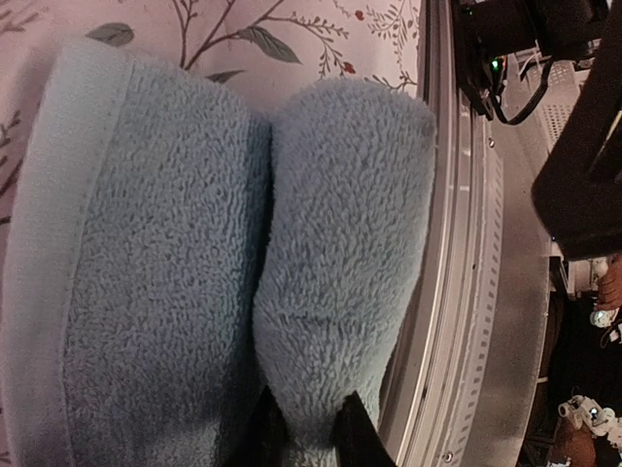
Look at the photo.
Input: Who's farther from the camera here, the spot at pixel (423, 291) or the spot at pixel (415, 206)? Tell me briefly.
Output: The spot at pixel (423, 291) sits farther back.
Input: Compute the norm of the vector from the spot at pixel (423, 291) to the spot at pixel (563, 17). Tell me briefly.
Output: Straight line: 26.3 cm.
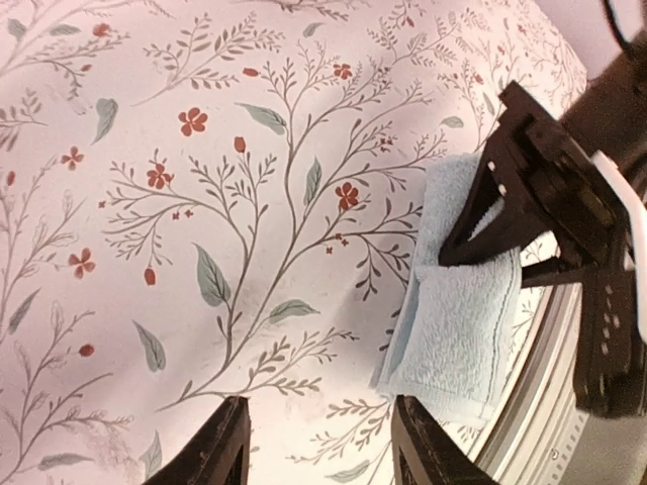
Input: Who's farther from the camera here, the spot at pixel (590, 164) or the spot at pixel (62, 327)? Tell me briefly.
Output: The spot at pixel (62, 327) sits farther back.
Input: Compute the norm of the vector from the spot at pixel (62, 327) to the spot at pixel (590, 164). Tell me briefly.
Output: Straight line: 23.9 cm.
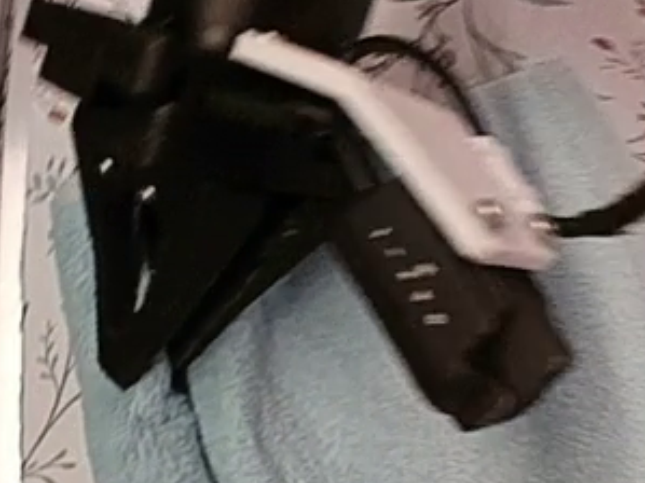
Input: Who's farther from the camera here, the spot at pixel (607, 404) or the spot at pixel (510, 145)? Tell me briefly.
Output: The spot at pixel (510, 145) sits farther back.
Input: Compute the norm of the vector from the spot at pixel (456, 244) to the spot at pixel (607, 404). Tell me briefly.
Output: Straight line: 13.0 cm.
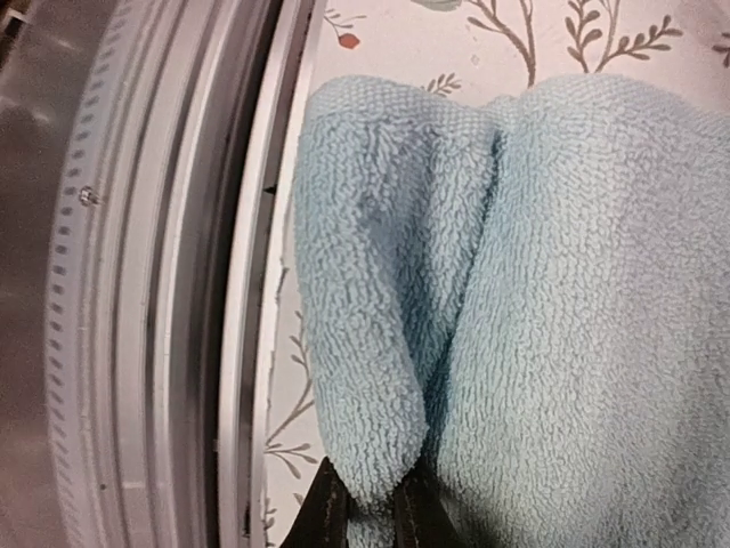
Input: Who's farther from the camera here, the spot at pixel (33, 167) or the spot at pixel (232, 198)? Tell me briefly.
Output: The spot at pixel (33, 167) sits farther back.
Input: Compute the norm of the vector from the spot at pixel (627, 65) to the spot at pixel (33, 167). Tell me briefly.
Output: Straight line: 34.4 cm.
